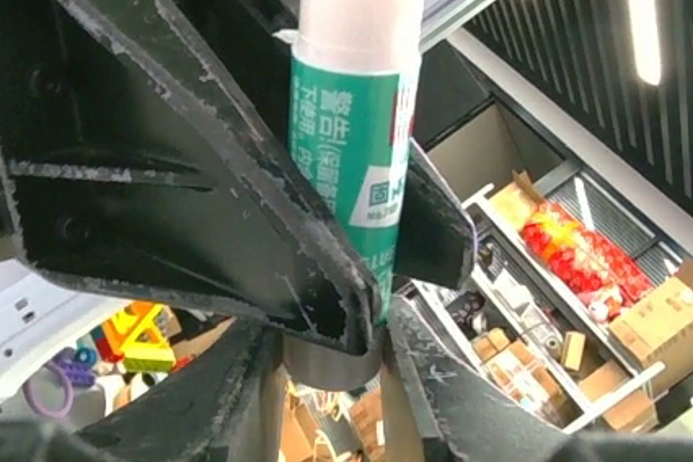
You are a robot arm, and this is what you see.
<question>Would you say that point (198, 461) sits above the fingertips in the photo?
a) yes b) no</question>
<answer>b)</answer>
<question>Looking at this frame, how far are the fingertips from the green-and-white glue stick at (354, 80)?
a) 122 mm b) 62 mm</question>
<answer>b)</answer>
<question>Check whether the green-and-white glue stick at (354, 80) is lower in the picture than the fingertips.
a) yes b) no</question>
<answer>b)</answer>
